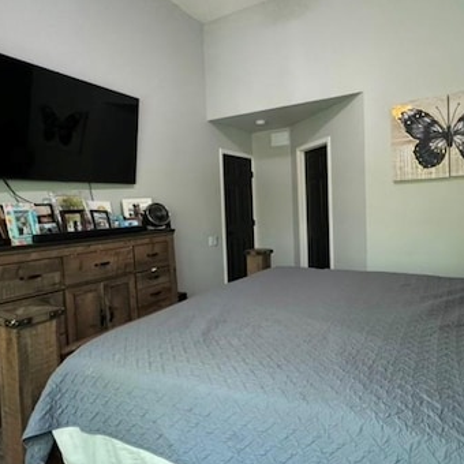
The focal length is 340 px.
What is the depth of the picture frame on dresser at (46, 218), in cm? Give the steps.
Edge pixels: (47, 202), (47, 234)
Physical size ≈ 21.3 cm
Size in the image = 234 - 202 = 32 px
Distance from the camera = focal length · physical size / size in the image = 340 · 21.3 / 32 = 226.3 cm
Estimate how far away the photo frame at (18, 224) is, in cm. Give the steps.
Edge pixels: (20, 203), (20, 245)
Physical size ≈ 26.8 cm
Size in the image = 245 - 203 = 42 px
Distance from the camera = focal length · physical size / size in the image = 340 · 26.8 / 42 = 217.0 cm
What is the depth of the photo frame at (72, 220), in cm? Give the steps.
Edge pixels: (59, 217), (87, 217)
Physical size ≈ 20.3 cm
Size in the image = 87 - 59 = 28 px
Distance from the camera = focal length · physical size / size in the image = 340 · 20.3 / 28 = 246.5 cm
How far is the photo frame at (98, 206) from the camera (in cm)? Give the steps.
Edge pixels: (85, 204), (112, 208)
Physical size ≈ 22.5 cm
Size in the image = √((112 - 85)² + (208 - 204)²) = 27 px
Distance from the camera = focal length · physical size / size in the image = 340 · 22.5 / 27 = 283.3 cm
